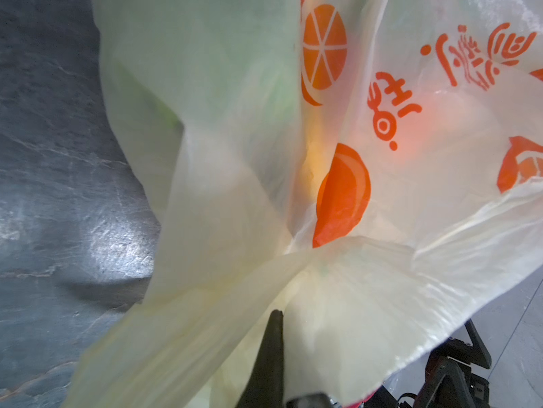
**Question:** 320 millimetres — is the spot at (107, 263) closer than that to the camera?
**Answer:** yes

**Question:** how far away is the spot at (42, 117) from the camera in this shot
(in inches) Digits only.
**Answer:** 3.8

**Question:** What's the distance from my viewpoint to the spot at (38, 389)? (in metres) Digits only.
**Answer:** 0.136

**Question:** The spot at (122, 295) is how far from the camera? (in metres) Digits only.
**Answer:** 0.142

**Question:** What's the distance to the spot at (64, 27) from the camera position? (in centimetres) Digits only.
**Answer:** 9.1

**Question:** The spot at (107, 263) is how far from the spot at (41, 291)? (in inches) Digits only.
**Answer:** 1.1

